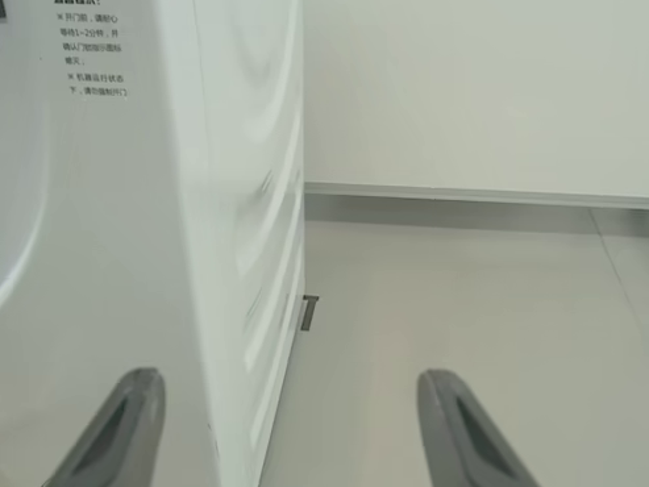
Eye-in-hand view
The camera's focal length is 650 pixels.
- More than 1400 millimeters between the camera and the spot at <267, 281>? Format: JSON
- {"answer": false}
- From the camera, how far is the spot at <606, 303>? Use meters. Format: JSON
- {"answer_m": 0.917}
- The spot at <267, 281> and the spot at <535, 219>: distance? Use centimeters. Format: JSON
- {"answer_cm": 68.0}
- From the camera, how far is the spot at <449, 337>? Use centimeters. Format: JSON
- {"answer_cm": 83.6}
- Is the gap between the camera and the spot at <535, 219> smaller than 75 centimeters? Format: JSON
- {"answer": false}
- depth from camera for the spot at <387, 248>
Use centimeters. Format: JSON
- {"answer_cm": 103.2}
